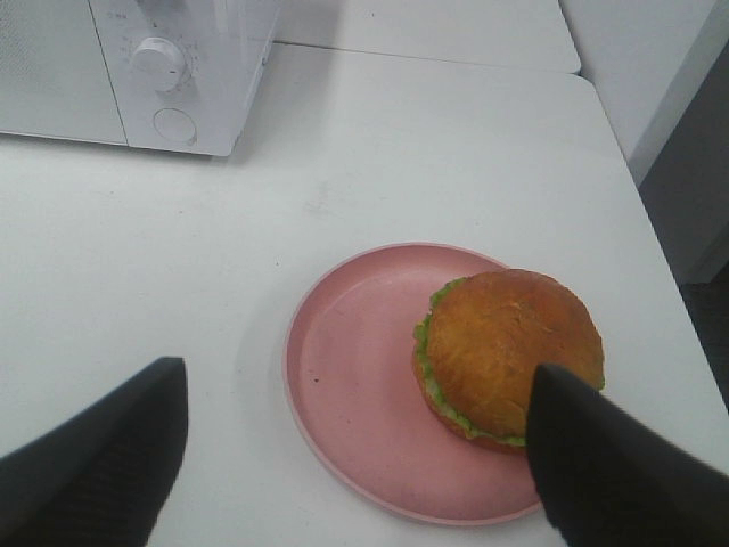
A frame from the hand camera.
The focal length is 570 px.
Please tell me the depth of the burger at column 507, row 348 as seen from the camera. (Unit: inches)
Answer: 12.0
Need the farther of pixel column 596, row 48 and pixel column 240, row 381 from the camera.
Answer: pixel column 596, row 48
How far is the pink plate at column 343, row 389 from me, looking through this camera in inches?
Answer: 15.0
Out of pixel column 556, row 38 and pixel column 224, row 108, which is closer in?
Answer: pixel column 224, row 108
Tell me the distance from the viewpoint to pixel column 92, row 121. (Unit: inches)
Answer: 19.6
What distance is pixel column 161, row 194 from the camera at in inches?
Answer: 19.7
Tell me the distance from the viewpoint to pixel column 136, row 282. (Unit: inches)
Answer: 17.1
